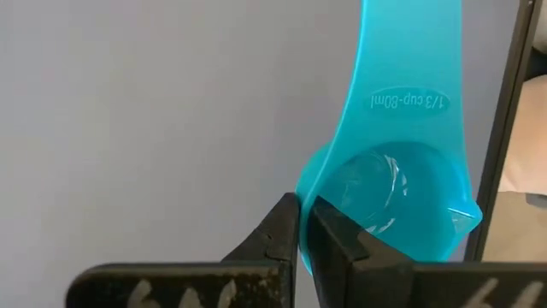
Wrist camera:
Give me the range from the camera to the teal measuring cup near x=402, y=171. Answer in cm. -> About 10.9 centimetres.
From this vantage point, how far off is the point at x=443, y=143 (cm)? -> About 9.7 centimetres.
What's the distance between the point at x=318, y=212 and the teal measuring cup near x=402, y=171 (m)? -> About 0.045 metres.
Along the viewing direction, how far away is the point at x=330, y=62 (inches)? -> About 7.8 inches.
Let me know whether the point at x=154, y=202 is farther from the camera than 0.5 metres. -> No.
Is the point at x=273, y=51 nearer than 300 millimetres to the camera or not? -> Yes.
